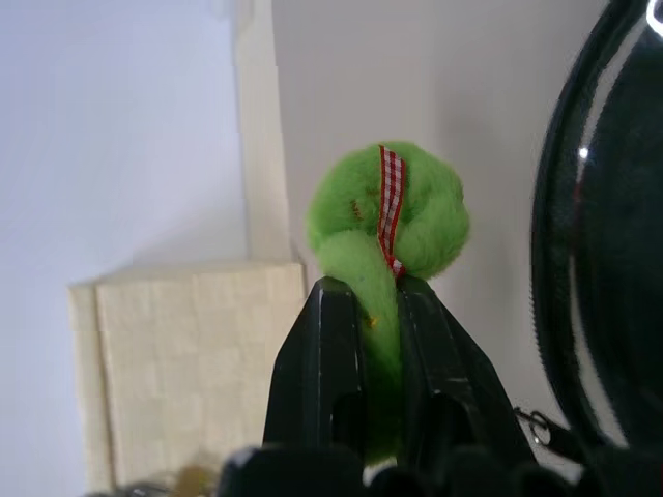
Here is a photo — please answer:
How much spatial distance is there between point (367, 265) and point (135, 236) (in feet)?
1.913

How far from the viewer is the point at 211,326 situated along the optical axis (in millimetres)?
366

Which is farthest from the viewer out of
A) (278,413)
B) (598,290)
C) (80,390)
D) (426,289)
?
(80,390)

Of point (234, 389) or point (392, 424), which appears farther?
point (234, 389)

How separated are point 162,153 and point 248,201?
143 mm

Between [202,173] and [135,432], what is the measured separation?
0.393 meters

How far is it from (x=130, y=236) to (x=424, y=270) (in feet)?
1.913

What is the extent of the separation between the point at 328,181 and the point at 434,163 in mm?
27

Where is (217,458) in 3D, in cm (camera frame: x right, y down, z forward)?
(-10.4, 18.5, 36.6)

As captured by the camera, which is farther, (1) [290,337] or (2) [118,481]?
(2) [118,481]

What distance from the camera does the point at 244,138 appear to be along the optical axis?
640mm

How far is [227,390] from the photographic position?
371 millimetres

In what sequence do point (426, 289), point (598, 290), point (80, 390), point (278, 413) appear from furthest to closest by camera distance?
point (80, 390) → point (598, 290) → point (426, 289) → point (278, 413)

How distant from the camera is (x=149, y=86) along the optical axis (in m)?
0.600

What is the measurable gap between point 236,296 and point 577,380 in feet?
0.961

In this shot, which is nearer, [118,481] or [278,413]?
[278,413]

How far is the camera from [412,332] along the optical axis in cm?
7.0

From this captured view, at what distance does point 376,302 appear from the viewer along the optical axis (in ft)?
0.259

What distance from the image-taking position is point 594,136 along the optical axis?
0.123 m

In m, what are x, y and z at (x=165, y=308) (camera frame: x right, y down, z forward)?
(-0.143, 0.048, 0.351)

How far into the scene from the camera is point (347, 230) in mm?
97

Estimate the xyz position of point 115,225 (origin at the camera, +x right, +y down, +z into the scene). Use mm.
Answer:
(-309, -38, 581)

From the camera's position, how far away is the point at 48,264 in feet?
1.810
